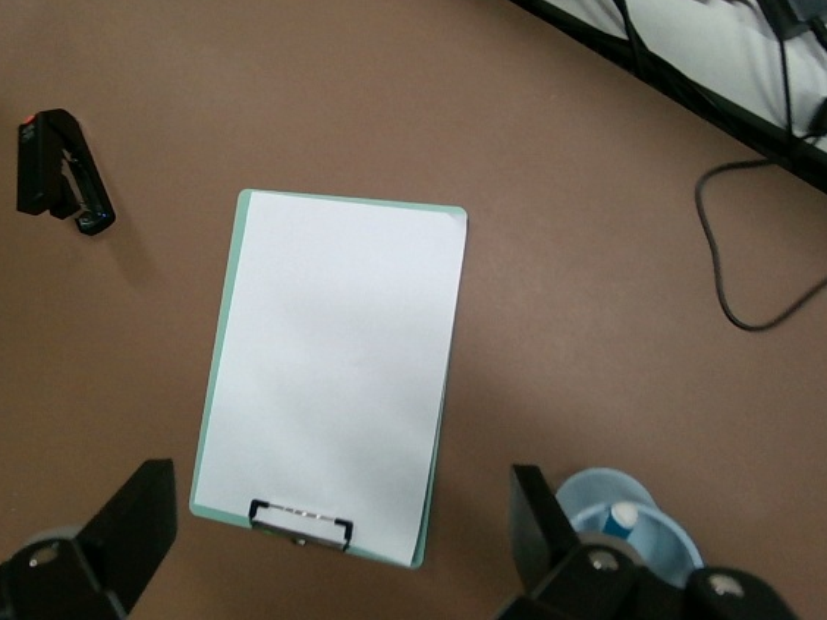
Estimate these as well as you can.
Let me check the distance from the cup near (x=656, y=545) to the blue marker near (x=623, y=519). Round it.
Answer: They're about 9 centimeters apart.
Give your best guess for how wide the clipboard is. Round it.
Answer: That'd be about 22 centimeters.
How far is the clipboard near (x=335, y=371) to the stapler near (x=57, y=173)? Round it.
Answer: Around 32 centimeters, point to point.
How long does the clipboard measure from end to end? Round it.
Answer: I make the clipboard about 31 centimeters.
